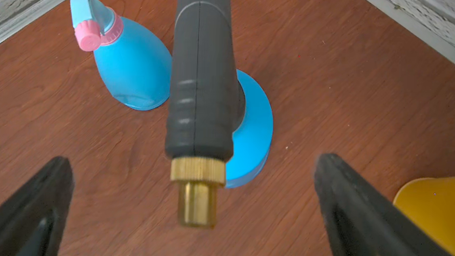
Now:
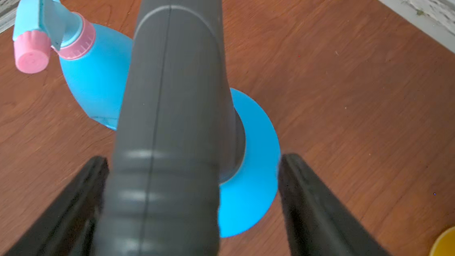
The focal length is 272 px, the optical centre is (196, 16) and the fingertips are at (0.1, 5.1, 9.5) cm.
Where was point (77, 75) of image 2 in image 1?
[107, 59]
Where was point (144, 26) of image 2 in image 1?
[183, 14]
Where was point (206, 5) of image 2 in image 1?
[222, 1]
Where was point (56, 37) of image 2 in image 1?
[101, 25]
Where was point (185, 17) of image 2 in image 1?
[209, 9]
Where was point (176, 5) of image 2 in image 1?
[203, 1]
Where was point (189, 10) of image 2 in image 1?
[212, 4]
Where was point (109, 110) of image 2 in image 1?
[132, 89]
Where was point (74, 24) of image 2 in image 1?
[108, 15]
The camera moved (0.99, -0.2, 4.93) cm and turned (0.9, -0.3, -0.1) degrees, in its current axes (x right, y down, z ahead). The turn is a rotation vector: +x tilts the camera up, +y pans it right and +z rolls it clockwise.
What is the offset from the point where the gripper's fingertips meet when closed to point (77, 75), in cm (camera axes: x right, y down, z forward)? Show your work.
In image 1: (107, 59)
Lens distortion: small
With the camera's turn undone = (107, 59) rotated by (-0.9, 0.3, 0.1) degrees = (108, 63)
Shift in x = 108 - 77 = 31 px
Pixels from centre = 108 - 196 = -88 px
Depth = (focal length · move right - pixels from centre · move ahead) / shift = (272 · 0.99 - (-88) · 4.93) / 31 = (269.28 - (-433.84)) / 31 = 703.12 / 31 = 22.7 cm
Right of the camera ≈ -9.9 cm
Down from the camera ≈ 4.6 cm
Offset = (right, down, depth) - fingertips = (-9.9, 4.6, 22.7) - (0.1, 5.1, 9.5) = (-10.0, -0.5, 13.2) cm
Between the fingers? no
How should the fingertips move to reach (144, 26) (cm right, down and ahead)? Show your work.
In image 1: (183, 14)
Lens distortion: small
With the camera's turn undone = (183, 14) rotated by (-0.9, 0.3, 0.1) degrees = (184, 18)
Shift in x = 184 - 144 = 40 px
Pixels from centre = 184 - 196 = -12 px
Depth = (focal length · move right - pixels from centre · move ahead) / shift = (272 · 0.99 - (-12) · 4.93) / 40 = (269.28 - (-59.16)) / 40 = 328.44 / 40 = 8.2 cm
Right of the camera = (x - centre x) · depth / focal length = (144 - 196) · 8.2 / 272 = -1.6 cm
Down from the camera = (y - centre y) · depth / focal length = (26 - 16) · 8.2 / 272 = 0.3 cm
Offset = (right, down, depth) - fingertips = (-1.6, 0.3, 8.2) - (0.1, 5.1, 9.5) = (-1.7, -4.8, -1.3) cm
Between the fingers? no
